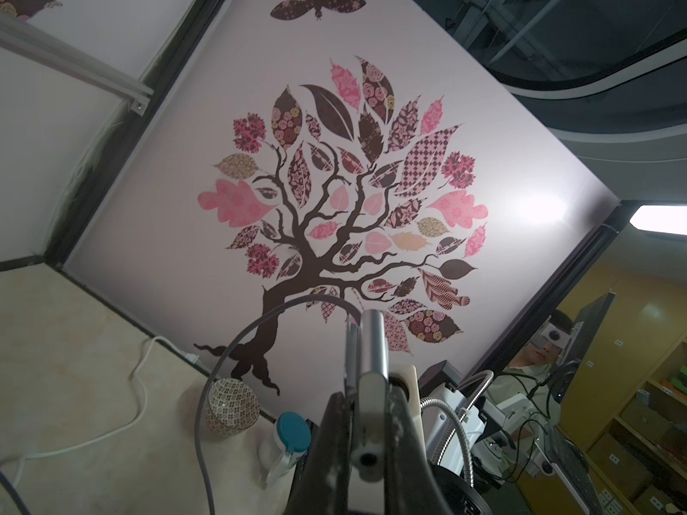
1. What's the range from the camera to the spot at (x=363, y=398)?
Somewhere near 81 millimetres.
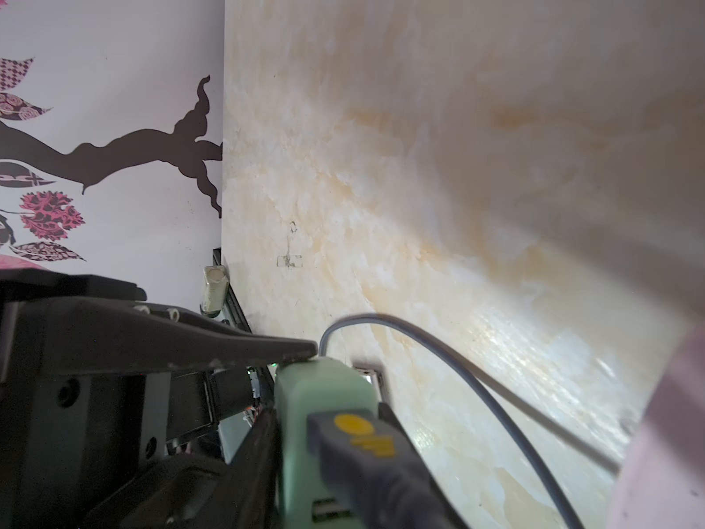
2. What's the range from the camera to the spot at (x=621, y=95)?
Somewhere near 103 millimetres.
